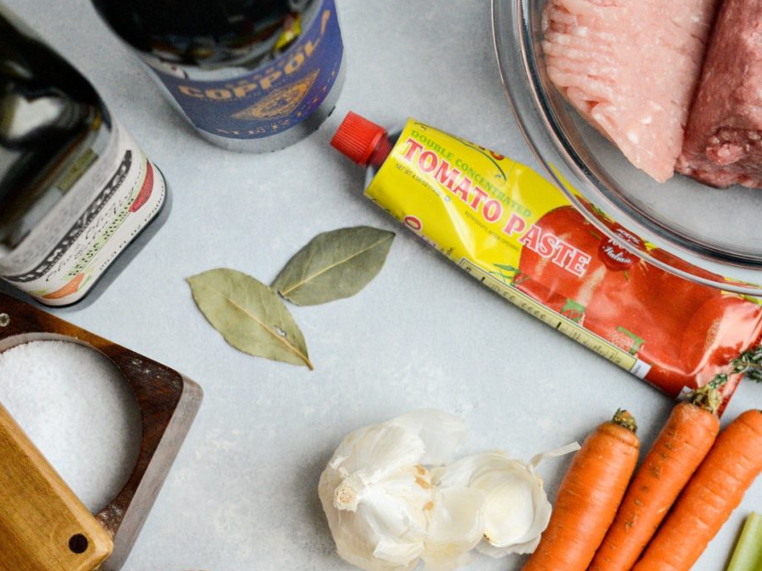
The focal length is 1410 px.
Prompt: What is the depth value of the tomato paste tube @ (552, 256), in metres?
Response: Depth: 0.576 metres.

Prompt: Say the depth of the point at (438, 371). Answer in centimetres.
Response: Around 59.5 centimetres.

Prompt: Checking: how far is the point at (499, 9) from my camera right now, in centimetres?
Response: About 58.1 centimetres from the camera.

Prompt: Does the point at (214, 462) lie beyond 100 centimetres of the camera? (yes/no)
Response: no

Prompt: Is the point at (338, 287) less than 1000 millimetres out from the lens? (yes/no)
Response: yes

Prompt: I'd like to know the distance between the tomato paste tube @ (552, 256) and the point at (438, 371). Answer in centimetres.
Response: About 6.7 centimetres apart.

